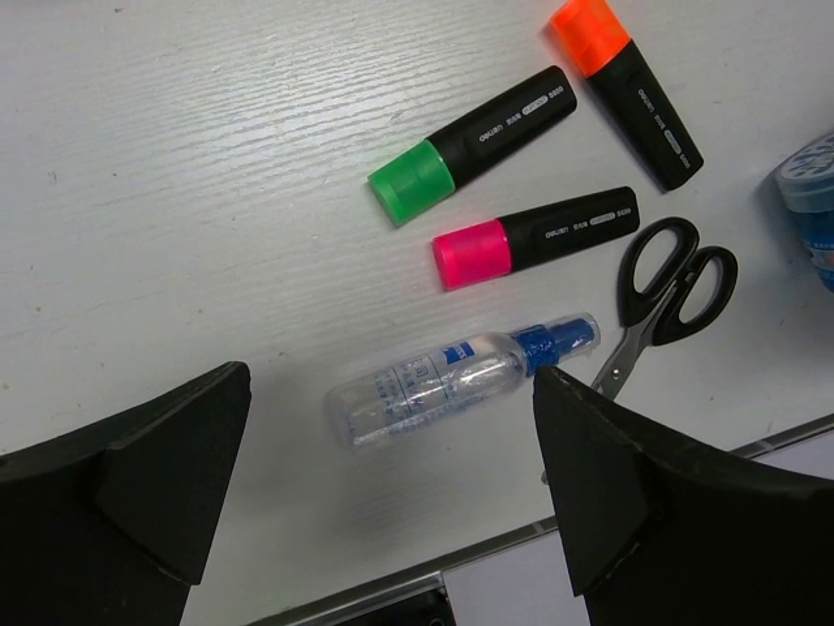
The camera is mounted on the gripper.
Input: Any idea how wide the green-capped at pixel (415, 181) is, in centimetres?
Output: 3.3
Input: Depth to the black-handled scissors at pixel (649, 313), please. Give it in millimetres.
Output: 272
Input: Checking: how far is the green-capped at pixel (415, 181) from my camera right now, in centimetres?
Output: 22.7
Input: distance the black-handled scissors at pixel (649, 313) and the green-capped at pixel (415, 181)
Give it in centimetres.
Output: 14.6
